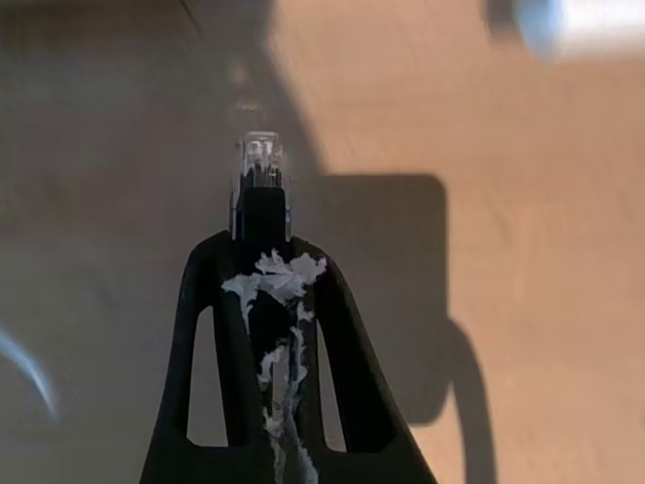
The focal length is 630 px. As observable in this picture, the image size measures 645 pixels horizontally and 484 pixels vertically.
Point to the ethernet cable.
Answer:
(258, 182)

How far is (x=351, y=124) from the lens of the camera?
0.16m

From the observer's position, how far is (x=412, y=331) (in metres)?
0.16

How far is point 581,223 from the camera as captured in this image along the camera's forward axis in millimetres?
171

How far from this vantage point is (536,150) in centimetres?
16.7

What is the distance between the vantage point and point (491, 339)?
0.549 ft

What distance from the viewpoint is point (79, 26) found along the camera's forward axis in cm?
13.9

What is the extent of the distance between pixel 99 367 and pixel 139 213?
0.04 m

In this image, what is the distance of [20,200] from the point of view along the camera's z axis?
137 millimetres

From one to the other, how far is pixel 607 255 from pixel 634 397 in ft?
0.13

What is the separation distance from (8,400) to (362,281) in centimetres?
9.0

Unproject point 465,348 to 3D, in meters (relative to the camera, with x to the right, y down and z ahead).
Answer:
(0.035, 0.027, 0.166)

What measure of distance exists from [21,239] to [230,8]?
7.2 centimetres

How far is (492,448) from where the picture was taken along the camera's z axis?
0.553 feet

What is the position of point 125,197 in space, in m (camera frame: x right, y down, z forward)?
(-0.046, -0.010, 0.143)
